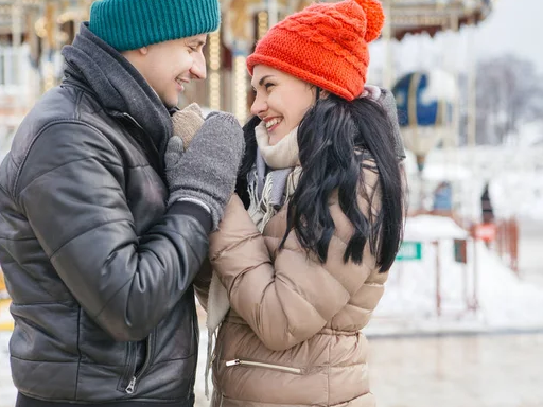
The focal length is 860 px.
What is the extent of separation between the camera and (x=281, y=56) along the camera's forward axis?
2486mm

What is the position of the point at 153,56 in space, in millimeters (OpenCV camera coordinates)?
(-296, -368, 2159)

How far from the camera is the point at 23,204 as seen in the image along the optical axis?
6.24 feet

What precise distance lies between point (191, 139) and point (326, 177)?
367 millimetres

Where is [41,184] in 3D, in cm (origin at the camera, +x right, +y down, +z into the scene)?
(-50, -4, 187)

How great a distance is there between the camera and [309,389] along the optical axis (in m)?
2.28

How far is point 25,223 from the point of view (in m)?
1.95

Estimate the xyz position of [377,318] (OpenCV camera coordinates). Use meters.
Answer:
(1.17, 1.28, 9.62)

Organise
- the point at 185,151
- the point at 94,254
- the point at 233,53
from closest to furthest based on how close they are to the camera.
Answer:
the point at 94,254 < the point at 185,151 < the point at 233,53

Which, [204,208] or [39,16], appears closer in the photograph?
[204,208]

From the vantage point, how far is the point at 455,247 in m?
10.5

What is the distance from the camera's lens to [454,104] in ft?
49.6

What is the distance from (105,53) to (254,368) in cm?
91

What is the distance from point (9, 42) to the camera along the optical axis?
20971 mm

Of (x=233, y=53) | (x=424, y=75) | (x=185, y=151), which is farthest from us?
(x=424, y=75)

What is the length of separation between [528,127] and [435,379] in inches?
2475

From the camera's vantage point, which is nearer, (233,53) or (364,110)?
(364,110)

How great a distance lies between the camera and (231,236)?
2173 mm

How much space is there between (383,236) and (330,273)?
0.20 m

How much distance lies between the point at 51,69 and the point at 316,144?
13.6m

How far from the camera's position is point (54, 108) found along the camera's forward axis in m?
1.97

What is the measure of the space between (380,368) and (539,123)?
2435 inches

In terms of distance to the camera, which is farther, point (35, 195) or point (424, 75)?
point (424, 75)
